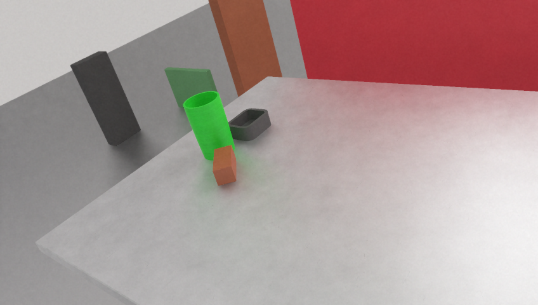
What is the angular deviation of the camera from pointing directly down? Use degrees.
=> 61°.
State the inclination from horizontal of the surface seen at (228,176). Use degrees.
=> 90°.
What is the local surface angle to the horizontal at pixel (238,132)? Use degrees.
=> 90°.
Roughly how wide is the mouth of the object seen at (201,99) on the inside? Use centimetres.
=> 7.7 cm.
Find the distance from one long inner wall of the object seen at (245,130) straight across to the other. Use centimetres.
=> 6.2 cm.
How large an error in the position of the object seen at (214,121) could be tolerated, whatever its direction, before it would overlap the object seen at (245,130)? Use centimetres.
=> 1.7 cm.
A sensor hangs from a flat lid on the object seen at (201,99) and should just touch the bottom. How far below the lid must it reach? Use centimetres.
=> 13.8 cm.
